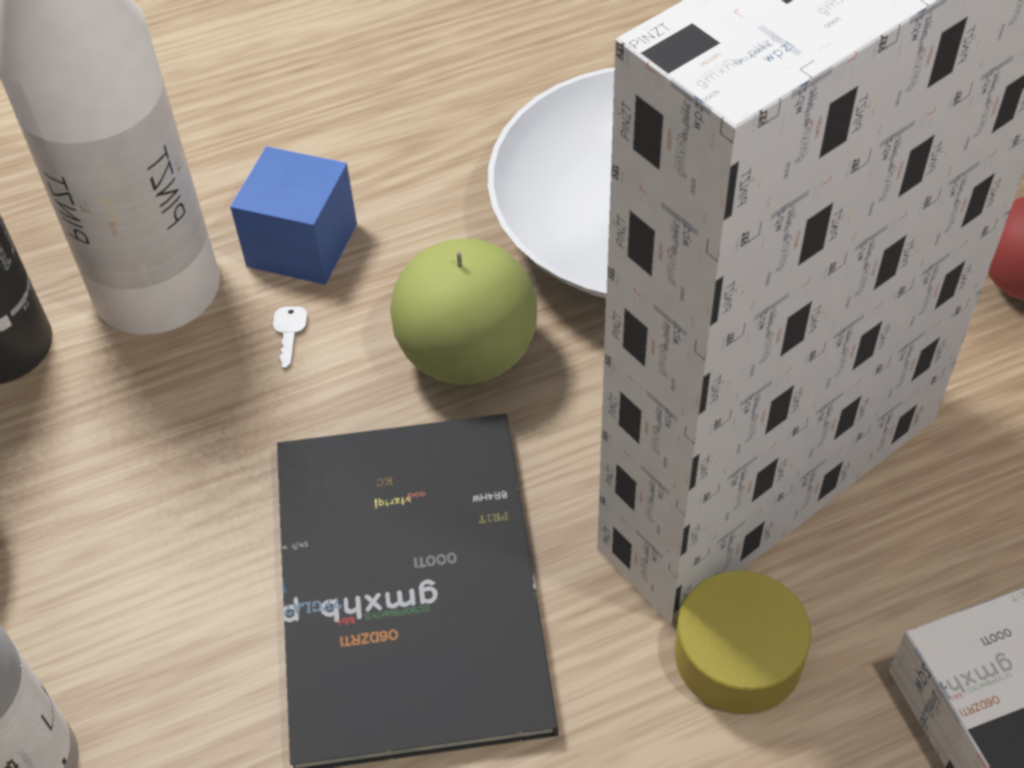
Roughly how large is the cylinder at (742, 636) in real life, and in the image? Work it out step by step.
True size ≈ 6.7 cm
Edges: (726, 711), (757, 573)
Size in pixels = √((757 − 726)² + (711 − 573)²) = 141 px
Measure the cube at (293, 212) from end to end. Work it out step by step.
True size ≈ 7.2 cm
Edges: (280, 274), (306, 155)
Size in pixels = √((306 − 280)² + (274 − 155)²) = 122 px
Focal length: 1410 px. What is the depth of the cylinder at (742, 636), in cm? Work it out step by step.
Distance = focal length × true size ÷ size in pixels = 1410 × 6.7 ÷ 141 = 67.0 cm
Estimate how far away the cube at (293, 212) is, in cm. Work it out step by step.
Distance = focal length × true size ÷ size in pixels = 1410 × 7.2 ÷ 122 = 83.2 cm
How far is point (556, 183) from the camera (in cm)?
87.1
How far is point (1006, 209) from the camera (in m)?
0.63
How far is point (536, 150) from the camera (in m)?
0.87
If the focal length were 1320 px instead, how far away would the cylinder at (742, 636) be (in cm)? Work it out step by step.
Distance = focal length × true size ÷ size in pixels = 1320 × 6.7 ÷ 141 = 62.7 cm
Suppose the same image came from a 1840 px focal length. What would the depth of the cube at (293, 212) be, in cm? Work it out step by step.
Distance = focal length × true size ÷ size in pixels = 1840 × 7.2 ÷ 122 = 108.6 cm
